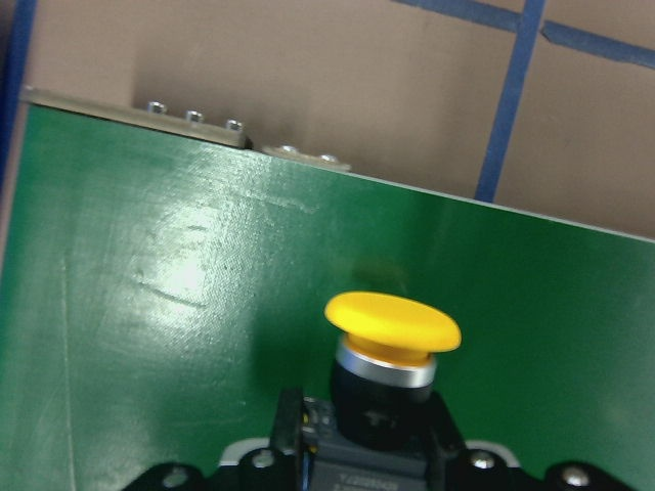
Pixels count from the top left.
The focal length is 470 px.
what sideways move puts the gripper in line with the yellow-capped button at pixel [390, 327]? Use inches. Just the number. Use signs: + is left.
-0.2

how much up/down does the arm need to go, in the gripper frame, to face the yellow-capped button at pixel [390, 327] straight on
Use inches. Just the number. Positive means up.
1.5

